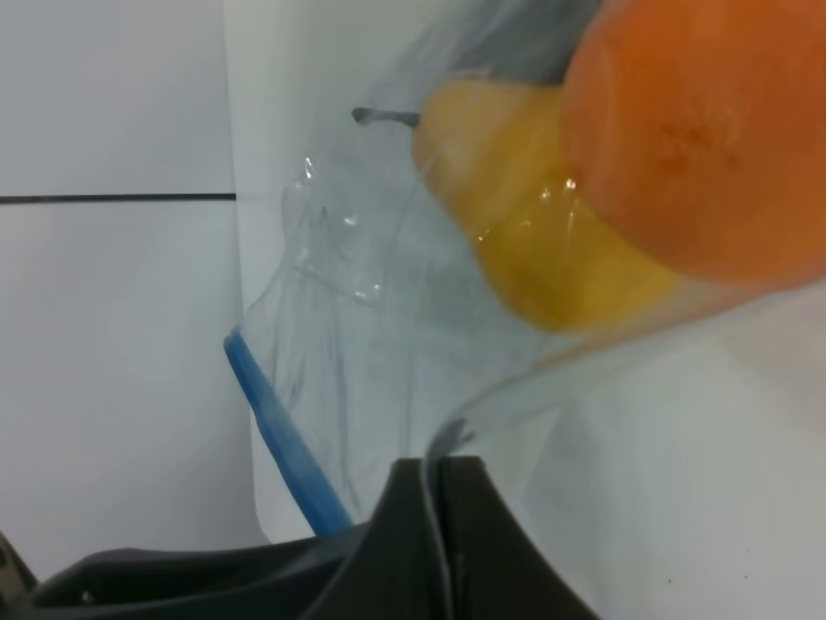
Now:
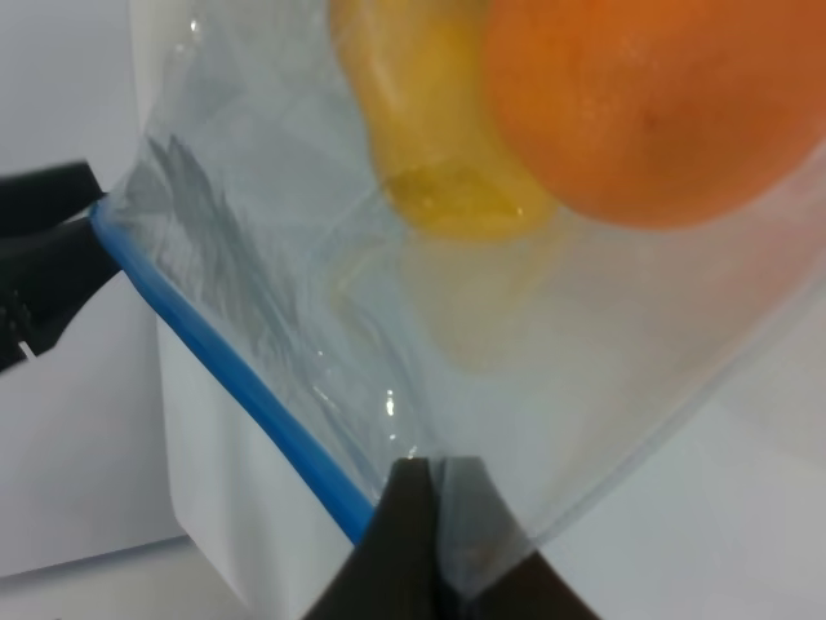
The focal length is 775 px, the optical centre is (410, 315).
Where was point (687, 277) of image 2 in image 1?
out of view
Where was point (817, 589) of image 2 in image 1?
out of view
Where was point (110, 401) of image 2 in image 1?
[197, 406]
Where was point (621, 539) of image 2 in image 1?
out of view
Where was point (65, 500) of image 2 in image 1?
[150, 507]
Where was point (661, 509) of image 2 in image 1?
out of view
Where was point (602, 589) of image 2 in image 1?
out of view
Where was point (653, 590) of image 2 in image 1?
out of view
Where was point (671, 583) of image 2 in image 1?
out of view
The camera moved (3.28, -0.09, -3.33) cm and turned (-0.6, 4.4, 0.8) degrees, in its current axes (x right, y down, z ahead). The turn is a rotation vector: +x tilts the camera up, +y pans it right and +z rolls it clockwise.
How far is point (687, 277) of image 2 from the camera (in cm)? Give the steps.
In image 1: out of view, so can't triangulate
Depth ≈ 22.8 cm
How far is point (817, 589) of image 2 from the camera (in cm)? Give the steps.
In image 1: out of view, so can't triangulate
Depth ≈ 19.9 cm
